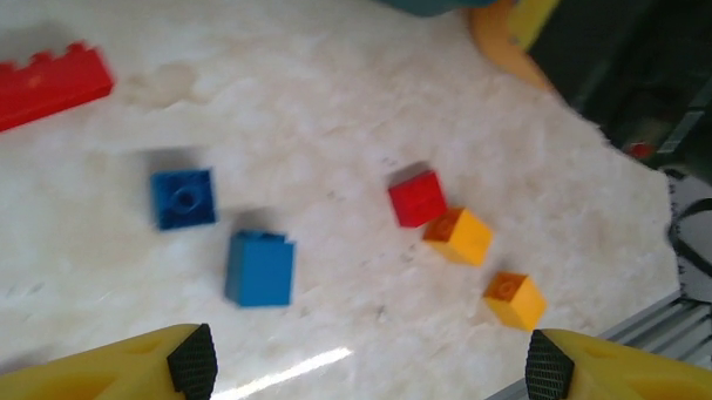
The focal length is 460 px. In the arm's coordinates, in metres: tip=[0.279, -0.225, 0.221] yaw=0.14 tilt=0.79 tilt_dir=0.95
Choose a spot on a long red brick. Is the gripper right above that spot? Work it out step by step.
Long red brick: at (47, 85)
Spot straight below the gripper: (164, 266)
Gap right in the image ≈ -0.061 m
Gap up in the image ≈ 0.088 m
Image right, in the arm's axes = (cos(yaw), sin(yaw)) = (cos(0.14), sin(0.14)) = (0.990, 0.140)
Image up, in the arm's axes = (-sin(yaw), cos(yaw)) = (-0.140, 0.990)
Move = gap right × image right + gap up × image up = -0.061 × (0.990, 0.140) + 0.088 × (-0.140, 0.990) = (-0.073, 0.079) m
Goal = tip + move = (0.279, -0.225) + (-0.073, 0.079) = (0.206, -0.146) m
Distance to move = √((-0.073)² + 0.079²) = 0.108 m
Lined up (within 0.02 m)? 0.108 ≥ 0.02, so no
